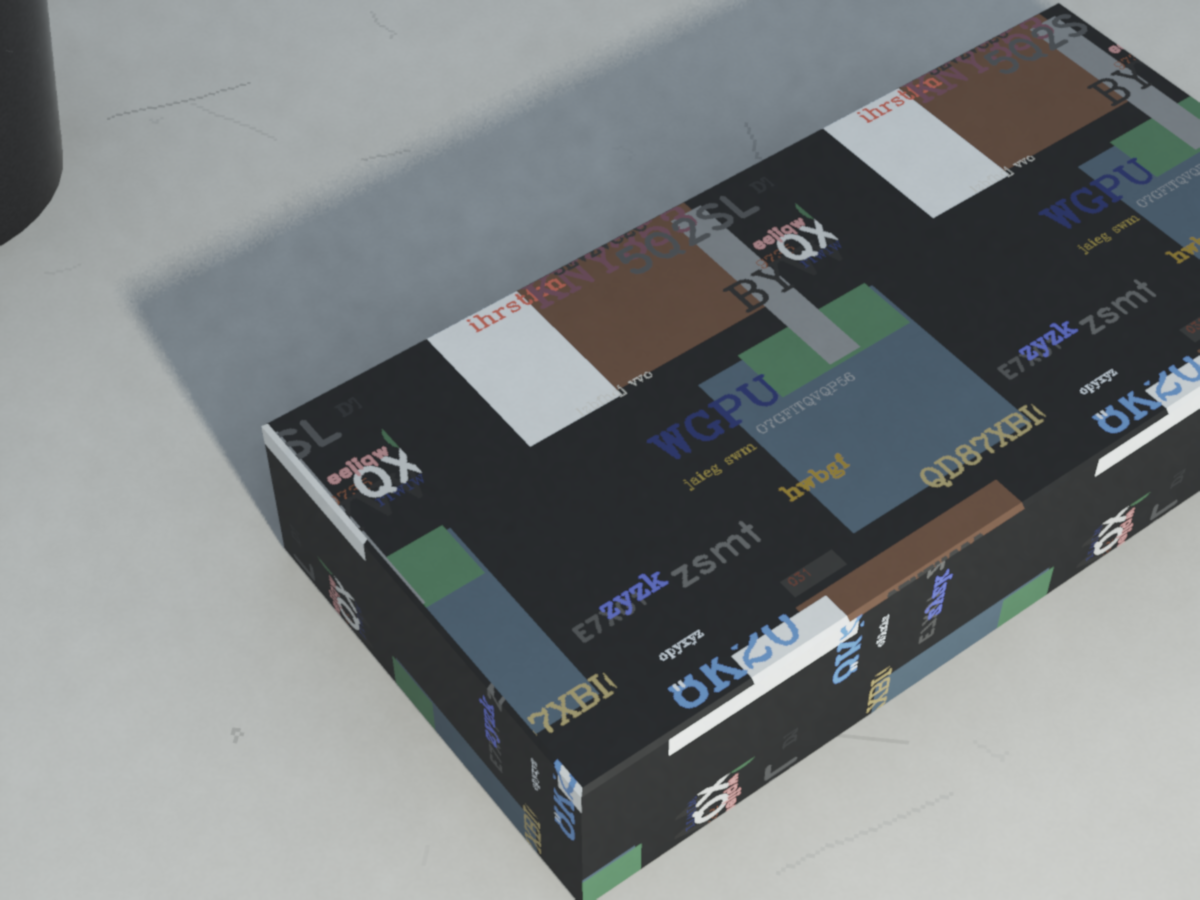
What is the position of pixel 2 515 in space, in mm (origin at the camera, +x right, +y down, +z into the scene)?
(-107, 12, 385)

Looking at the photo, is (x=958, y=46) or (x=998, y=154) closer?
(x=998, y=154)

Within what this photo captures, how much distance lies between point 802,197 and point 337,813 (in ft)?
0.448

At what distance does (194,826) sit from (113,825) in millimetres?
13

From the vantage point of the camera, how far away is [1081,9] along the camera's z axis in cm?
47.6

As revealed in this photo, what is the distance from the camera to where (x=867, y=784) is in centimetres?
34.9

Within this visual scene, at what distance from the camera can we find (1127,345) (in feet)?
1.194

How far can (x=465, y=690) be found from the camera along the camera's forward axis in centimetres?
33.0

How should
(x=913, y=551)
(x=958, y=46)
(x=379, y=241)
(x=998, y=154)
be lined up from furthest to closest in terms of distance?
1. (x=958, y=46)
2. (x=379, y=241)
3. (x=998, y=154)
4. (x=913, y=551)

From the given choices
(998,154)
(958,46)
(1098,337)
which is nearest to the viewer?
(1098,337)

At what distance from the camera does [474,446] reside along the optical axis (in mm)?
350

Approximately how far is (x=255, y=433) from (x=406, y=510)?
0.066 meters

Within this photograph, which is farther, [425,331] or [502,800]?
[425,331]

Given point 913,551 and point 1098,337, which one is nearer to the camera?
point 913,551

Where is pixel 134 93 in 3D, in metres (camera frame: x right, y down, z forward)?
(-0.099, -0.076, 0.459)

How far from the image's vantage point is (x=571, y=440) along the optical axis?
0.351 metres

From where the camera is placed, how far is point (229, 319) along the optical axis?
16.38 inches

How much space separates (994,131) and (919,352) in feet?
0.193

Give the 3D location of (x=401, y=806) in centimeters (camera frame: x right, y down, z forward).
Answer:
(-3.2, 5.7, 34.7)

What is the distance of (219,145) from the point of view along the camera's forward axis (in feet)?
1.471

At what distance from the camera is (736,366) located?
14.22 inches

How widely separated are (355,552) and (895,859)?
98 millimetres
